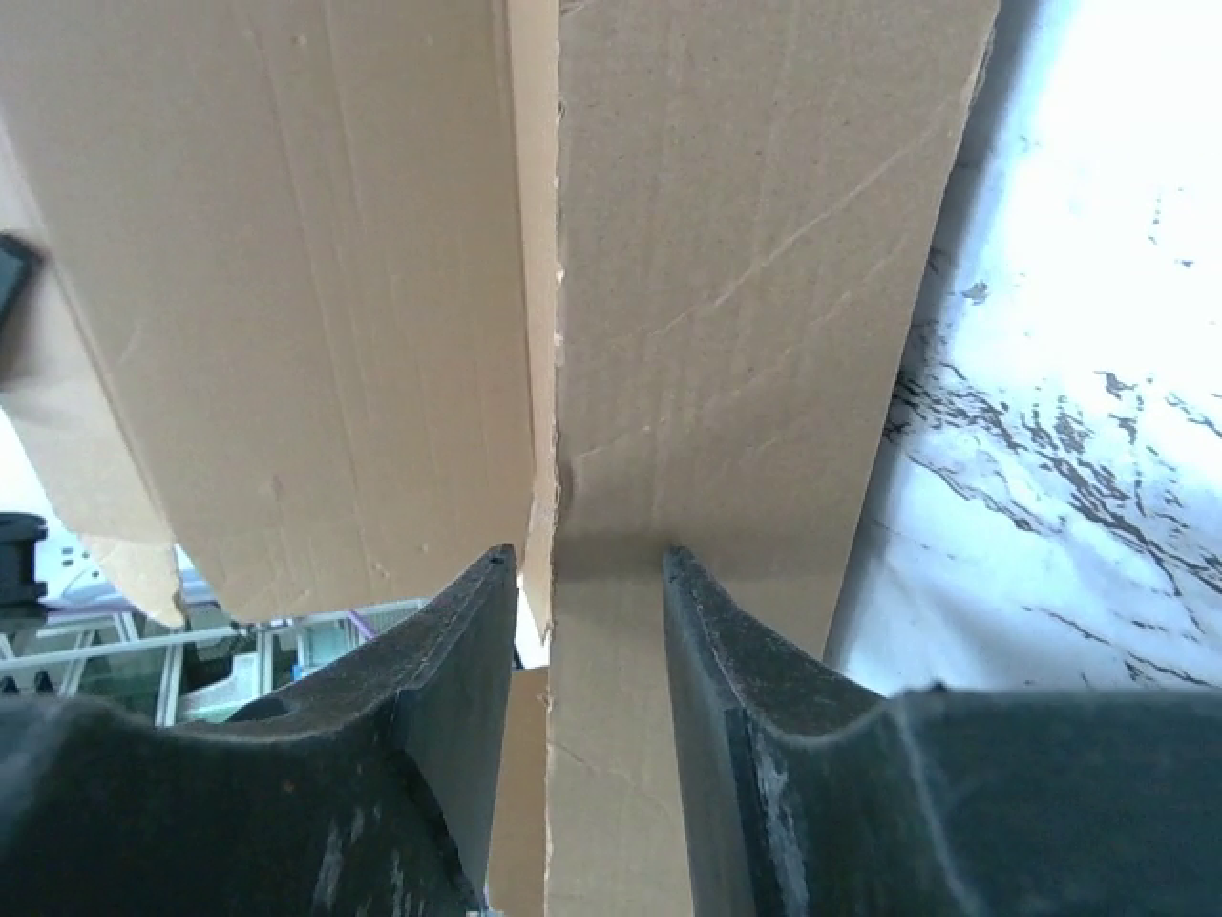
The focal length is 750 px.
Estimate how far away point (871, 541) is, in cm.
15.3
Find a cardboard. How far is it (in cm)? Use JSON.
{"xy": [264, 363], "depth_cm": 32.3}
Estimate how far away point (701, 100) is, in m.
0.108
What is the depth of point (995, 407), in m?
0.121
